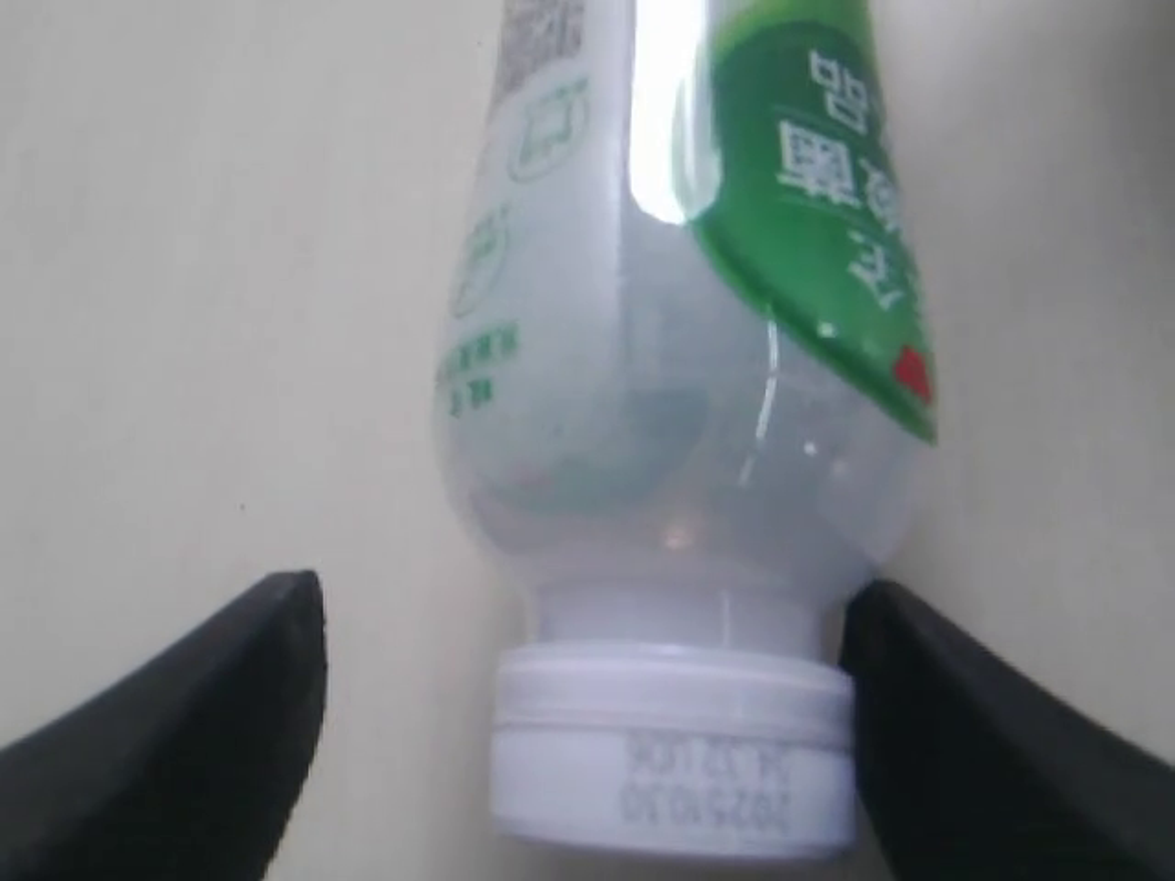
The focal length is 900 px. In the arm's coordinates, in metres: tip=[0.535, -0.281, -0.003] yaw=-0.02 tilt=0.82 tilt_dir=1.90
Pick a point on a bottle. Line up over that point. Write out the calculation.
Bottle: at (606, 423)
Where the gripper would land: (596, 640)
Error right in the picture ≈ 0.014 m
Error up in the picture ≈ 0.016 m
Picture right, in the arm's axes = (cos(yaw), sin(yaw)) = (cos(-0.02), sin(-0.02)) = (1.000, -0.020)
Picture up, in the arm's axes = (-sin(yaw), cos(yaw)) = (0.020, 1.000)
Move = error right · picture right + error up · picture up = 0.014 · (1.000, -0.020) + 0.016 · (0.020, 1.000) = (0.014, 0.016) m
Target = tip + move = (0.535, -0.281) + (0.014, 0.016) = (0.549, -0.265) m
Distance to move = √(0.014² + 0.016²) = 0.021 m
Already lined up (within 0.02 m)? 0.021 ≥ 0.02, so no
